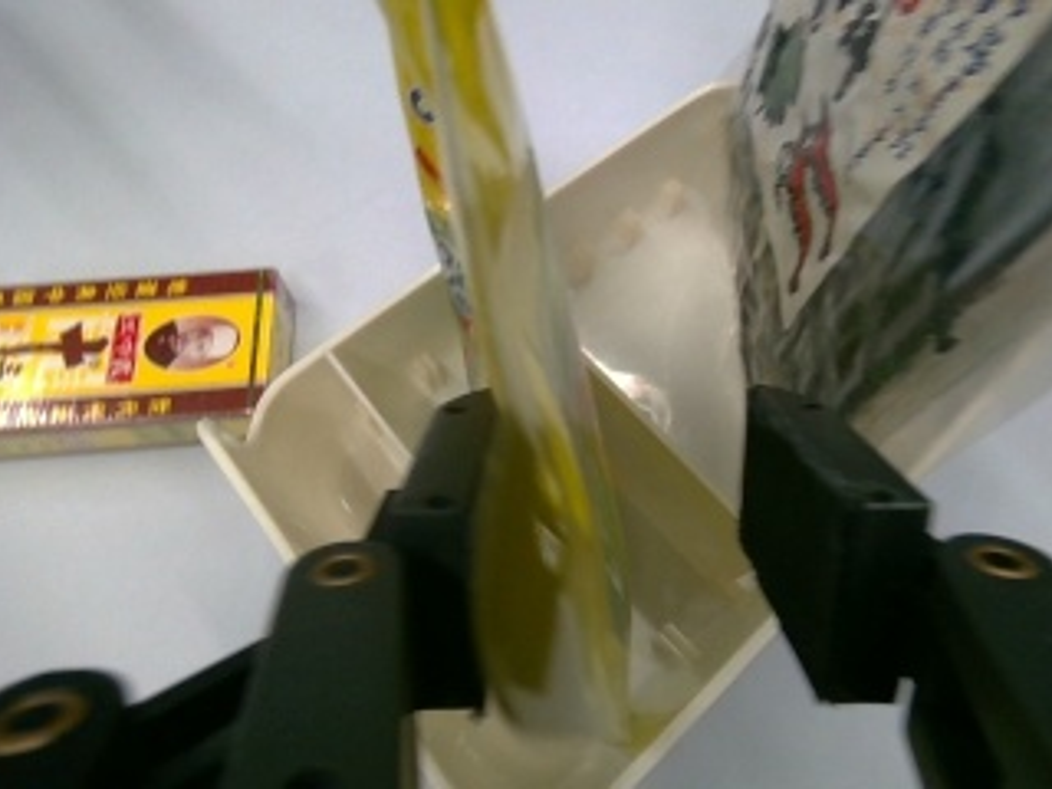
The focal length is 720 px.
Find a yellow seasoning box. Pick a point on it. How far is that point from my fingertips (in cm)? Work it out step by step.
Where the fingertips would meet: at (620, 436), depth: about 11.2 cm
Yellow seasoning box: at (64, 366), depth: about 24.7 cm
Forward = object depth - fingertip depth = 24.7 - 11.2 = 13.5 cm
Right of the fingertips: about -18.3 cm
Down from the fingertips: about -1.6 cm
Straight-line distance = sqrt(forward^2 + right^2 + down^2) = sqrt(13.5^2 + (-18.3)^2 + (-1.6)^2) = 22.8 cm
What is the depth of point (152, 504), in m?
0.252
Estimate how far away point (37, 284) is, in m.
0.287
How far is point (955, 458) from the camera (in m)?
0.269
